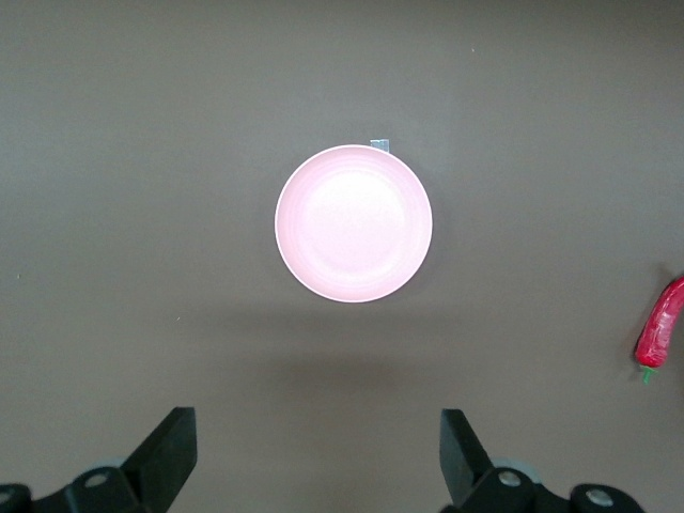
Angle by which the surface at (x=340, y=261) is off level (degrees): 1°
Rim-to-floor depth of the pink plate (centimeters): 1.3 cm
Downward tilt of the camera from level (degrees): 85°
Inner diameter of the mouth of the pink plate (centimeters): 18.3 cm
